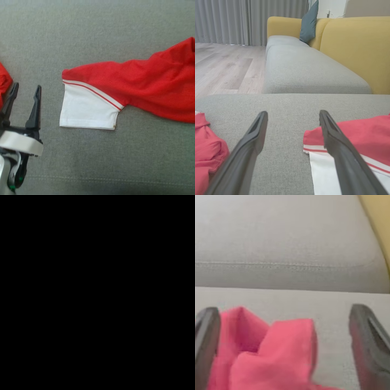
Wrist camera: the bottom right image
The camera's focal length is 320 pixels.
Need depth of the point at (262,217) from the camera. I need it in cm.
It's 70.2 centimeters away.
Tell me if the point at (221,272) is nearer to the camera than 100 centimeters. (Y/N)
Y.
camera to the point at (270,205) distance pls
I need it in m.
Looks like 0.792 meters.
